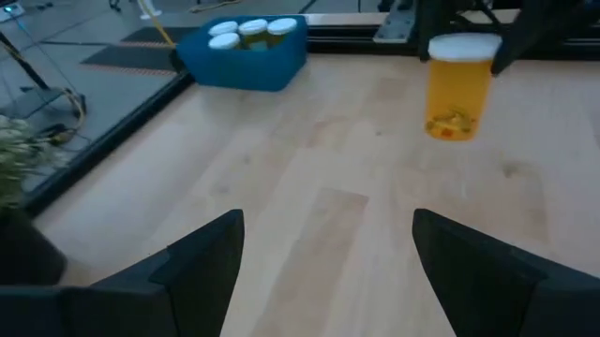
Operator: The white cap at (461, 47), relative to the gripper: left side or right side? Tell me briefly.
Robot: The white cap at (461, 47) lies to the gripper's right.
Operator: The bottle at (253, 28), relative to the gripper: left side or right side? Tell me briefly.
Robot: The bottle at (253, 28) lies to the gripper's left.
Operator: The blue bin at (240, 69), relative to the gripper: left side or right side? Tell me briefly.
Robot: The blue bin at (240, 69) lies to the gripper's left.
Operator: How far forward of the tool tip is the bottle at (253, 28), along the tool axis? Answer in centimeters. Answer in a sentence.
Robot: Depth-wise, along the approach, the bottle at (253, 28) lies in front of the fingers by 41.2 centimeters.
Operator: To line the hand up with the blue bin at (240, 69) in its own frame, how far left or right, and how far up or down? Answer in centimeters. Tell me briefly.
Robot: Shift 10.2 centimeters left and 4.4 centimeters up.
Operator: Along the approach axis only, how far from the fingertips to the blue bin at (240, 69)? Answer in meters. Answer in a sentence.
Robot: The fingertips would draw even with the blue bin at (240, 69) after a forward move of 0.370 meters.
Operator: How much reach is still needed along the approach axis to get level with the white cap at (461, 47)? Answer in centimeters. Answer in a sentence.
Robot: Ignoring sideways offset, the white cap at (461, 47) is ahead of the fingertips along the gripper's axis by 10.7 centimeters.
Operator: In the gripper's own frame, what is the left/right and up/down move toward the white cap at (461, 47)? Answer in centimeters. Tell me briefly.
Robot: You'd move 8.9 centimeters right and 6.4 centimeters up.
